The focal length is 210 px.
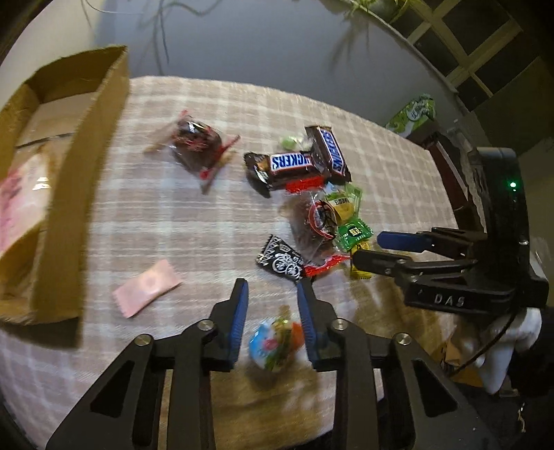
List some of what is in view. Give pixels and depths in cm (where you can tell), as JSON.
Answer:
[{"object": "checked tablecloth", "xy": [173, 215], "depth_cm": 15.2}, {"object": "cardboard box", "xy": [69, 194]}, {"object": "small colourful candy", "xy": [277, 341], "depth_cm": 13.3}, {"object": "pink packet", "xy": [147, 287], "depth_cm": 12.4}]

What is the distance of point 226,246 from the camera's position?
160mm

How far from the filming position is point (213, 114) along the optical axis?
199 mm

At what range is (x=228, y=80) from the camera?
569mm

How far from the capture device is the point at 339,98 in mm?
718

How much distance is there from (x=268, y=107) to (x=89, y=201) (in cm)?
22.2

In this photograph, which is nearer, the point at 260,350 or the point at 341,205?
the point at 260,350

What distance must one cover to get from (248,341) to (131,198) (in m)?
0.141

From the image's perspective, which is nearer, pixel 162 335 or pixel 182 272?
pixel 162 335

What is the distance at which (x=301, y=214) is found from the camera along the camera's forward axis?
0.584ft

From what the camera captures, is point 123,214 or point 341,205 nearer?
point 123,214

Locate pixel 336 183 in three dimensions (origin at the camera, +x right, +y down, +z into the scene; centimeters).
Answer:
(7.0, -5.3, 22.4)

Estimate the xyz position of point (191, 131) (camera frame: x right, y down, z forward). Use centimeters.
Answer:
(-6.2, -7.7, 14.5)

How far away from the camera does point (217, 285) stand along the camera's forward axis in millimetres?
148

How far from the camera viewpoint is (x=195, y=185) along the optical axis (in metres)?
0.167

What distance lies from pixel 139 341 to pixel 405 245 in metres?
0.224

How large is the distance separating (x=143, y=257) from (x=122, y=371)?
99 millimetres

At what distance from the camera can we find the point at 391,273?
144mm
